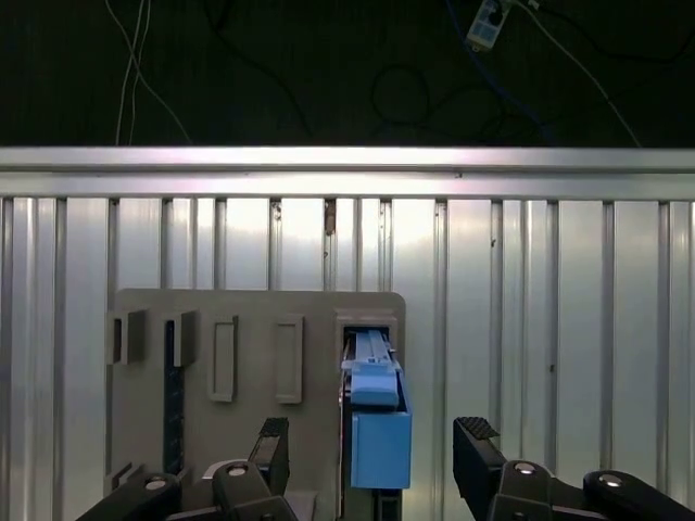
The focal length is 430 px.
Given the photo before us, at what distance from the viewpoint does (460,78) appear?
3.702 feet

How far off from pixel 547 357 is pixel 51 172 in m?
0.388

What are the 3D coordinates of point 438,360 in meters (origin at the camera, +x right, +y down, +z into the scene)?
(0.067, 0.069, 0.310)

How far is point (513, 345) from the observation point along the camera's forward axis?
1.012ft

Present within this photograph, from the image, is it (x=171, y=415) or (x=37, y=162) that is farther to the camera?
(x=37, y=162)

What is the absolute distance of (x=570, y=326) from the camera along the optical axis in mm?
307

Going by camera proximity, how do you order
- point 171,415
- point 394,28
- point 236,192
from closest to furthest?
point 171,415
point 236,192
point 394,28

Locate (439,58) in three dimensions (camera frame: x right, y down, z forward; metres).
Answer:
(0.248, -0.546, 1.128)

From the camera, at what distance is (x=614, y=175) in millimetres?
306

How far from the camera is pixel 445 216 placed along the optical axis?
0.313 meters

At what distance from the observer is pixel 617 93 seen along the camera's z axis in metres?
1.127

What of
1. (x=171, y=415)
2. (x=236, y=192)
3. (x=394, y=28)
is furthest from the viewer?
(x=394, y=28)

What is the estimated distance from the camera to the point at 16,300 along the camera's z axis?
315mm

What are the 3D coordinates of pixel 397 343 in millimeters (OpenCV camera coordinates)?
(37, 55, 305)

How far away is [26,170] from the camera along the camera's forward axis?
1.039ft

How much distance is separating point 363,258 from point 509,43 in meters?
1.085

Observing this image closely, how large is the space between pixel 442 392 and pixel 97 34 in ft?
4.377

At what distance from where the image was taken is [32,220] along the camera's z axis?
316 mm

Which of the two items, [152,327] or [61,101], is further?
[61,101]

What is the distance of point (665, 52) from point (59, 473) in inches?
59.54

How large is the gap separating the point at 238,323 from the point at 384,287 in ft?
0.351

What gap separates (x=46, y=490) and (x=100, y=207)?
212mm

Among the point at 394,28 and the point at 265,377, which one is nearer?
the point at 265,377
